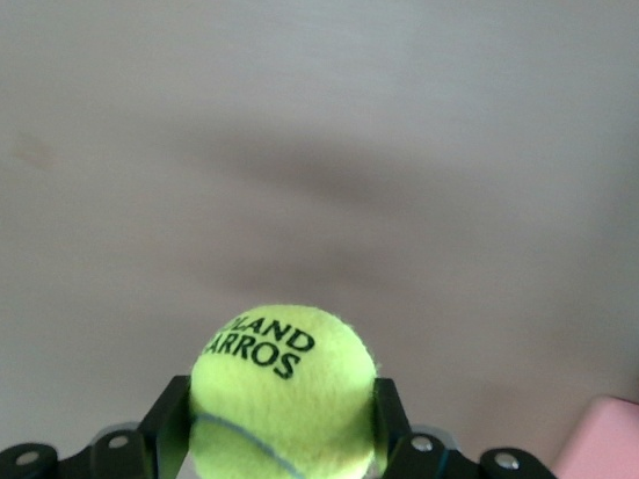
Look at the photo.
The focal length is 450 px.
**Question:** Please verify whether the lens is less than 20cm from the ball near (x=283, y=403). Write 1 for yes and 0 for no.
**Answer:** 1

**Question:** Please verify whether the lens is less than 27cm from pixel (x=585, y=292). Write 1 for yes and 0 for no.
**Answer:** 0

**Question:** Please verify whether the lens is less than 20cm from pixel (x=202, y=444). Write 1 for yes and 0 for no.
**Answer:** 1

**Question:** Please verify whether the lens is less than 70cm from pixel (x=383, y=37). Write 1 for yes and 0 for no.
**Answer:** 1

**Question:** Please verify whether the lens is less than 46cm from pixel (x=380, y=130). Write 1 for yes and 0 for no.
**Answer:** 1

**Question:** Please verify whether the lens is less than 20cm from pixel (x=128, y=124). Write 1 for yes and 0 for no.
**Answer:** 0

